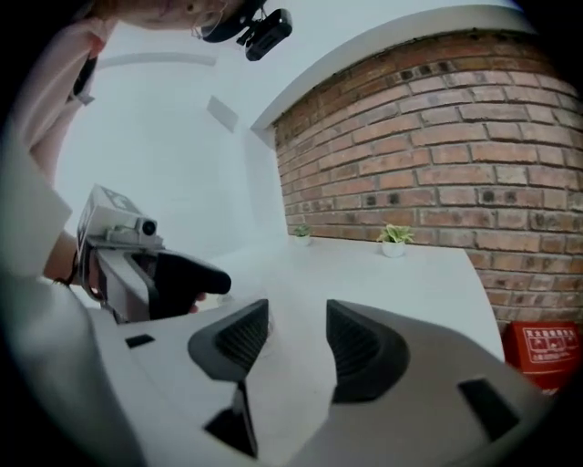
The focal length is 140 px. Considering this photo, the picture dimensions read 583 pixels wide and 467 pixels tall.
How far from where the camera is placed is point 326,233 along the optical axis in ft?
2.019

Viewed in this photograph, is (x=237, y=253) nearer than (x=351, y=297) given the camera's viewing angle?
No

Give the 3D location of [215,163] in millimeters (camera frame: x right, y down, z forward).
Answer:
(-476, -390, 690)

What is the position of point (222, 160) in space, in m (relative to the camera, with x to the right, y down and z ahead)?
(-0.444, -0.421, 0.714)

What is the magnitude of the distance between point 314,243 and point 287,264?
0.199 metres

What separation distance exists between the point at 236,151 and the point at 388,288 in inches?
36.10

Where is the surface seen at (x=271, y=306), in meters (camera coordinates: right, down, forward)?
(-0.046, 0.137, 0.227)

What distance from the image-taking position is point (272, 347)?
0.142 metres

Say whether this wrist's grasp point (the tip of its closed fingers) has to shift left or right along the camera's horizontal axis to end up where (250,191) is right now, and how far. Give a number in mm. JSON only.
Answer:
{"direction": "left", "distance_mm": 241}

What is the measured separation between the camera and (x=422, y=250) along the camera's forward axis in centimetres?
30.6

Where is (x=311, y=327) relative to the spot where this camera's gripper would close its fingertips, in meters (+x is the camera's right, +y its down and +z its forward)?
(0.027, 0.084, 0.061)

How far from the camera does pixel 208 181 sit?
67.4 centimetres

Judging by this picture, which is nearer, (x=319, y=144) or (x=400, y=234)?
(x=400, y=234)

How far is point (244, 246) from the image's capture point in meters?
0.818

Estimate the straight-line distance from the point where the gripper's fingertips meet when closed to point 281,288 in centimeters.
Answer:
18.8

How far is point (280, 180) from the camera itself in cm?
79.6

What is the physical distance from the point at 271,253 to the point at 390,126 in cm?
61.0

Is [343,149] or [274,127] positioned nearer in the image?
[343,149]

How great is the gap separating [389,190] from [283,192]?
56.2 centimetres

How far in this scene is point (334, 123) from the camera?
46.2 centimetres

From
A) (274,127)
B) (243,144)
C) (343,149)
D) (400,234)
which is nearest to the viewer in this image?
(400,234)

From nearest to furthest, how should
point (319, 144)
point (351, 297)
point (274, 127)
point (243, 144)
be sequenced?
point (351, 297)
point (319, 144)
point (243, 144)
point (274, 127)

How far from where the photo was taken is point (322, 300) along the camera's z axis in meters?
0.223

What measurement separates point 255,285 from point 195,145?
33.17 inches

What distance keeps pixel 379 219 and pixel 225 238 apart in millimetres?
773

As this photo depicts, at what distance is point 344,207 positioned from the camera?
1.713ft

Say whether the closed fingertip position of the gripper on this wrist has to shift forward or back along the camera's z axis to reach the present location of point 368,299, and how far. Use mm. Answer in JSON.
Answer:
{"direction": "forward", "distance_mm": 95}
